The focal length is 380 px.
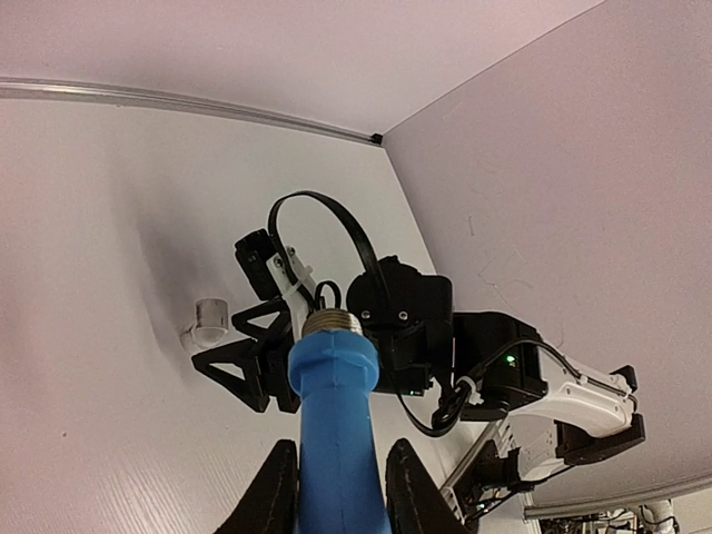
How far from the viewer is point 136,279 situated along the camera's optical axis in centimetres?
36.0

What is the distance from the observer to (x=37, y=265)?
0.924 ft

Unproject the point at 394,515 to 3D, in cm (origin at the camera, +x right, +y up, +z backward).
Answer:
(1.0, -5.3, -6.6)

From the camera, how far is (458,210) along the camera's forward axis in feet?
2.728

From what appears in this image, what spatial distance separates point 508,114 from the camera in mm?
734

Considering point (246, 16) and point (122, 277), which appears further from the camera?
point (246, 16)

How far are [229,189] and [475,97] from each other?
1.958 feet

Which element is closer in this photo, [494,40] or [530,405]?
[530,405]

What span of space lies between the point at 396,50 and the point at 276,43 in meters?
0.231

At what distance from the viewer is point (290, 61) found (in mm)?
545

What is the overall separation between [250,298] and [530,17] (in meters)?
0.735

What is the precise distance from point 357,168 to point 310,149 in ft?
0.412

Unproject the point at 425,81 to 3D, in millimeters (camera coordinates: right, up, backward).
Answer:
(168, 380, -738)

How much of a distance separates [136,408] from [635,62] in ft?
3.254

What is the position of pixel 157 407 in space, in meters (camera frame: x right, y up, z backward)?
(-0.188, -0.147, -0.325)

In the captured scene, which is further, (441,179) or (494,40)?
(441,179)

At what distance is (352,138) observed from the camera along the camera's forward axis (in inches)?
32.48

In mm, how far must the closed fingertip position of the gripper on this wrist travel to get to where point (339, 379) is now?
21

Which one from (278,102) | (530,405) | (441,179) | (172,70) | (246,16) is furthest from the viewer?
(441,179)

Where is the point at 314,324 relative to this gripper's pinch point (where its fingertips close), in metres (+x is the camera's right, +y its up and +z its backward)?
(-0.010, 0.032, -0.021)

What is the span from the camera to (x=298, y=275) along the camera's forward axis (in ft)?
0.959

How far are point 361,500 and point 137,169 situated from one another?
1.483ft

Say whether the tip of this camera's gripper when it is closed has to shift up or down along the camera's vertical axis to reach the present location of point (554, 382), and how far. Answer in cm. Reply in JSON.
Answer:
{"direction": "down", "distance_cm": 5.0}

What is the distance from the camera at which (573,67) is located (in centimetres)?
63.0

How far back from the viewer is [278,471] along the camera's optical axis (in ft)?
0.241

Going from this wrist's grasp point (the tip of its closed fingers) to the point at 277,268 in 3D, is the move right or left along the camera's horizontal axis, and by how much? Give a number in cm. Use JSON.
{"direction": "left", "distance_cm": 5.3}

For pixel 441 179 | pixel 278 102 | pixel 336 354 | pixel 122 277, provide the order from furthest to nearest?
1. pixel 441 179
2. pixel 278 102
3. pixel 122 277
4. pixel 336 354
